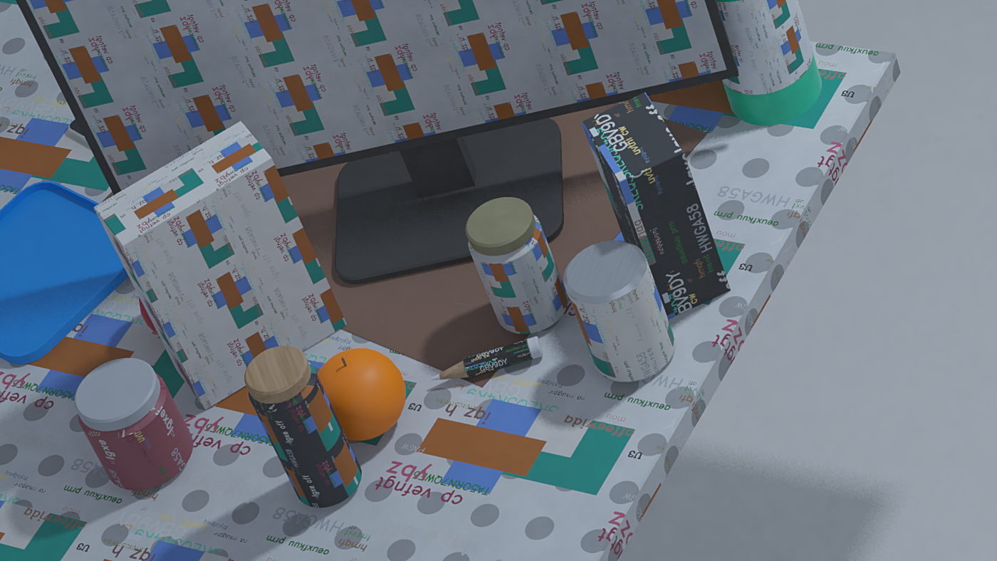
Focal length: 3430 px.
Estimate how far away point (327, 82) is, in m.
3.106
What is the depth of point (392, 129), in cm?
314.7
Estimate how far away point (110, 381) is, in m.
3.037
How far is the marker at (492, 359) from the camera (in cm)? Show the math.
True size ≈ 10.3 cm
Endpoints: (431, 379), (540, 345)
Size in pixels = √((540 - 431)² + (379 - 345)²) = 114 px
Distance from the camera = focal length × true size / size in pixels = 3430 × 10.3 / 114 = 309.9 cm
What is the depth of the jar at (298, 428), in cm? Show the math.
True size ≈ 6.1 cm
Endpoints: (270, 442), (334, 411)
Size in pixels = √((334 - 270)² + (442 - 411)²) = 71 px
Distance from the camera = focal length × true size / size in pixels = 3430 × 6.1 / 71 = 294.7 cm
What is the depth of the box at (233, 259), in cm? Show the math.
True size ≈ 15.7 cm
Endpoints: (143, 306), (301, 225)
Size in pixels = √((301 - 143)² + (306 - 225)²) = 178 px
Distance from the camera = focal length × true size / size in pixels = 3430 × 15.7 / 178 = 302.5 cm
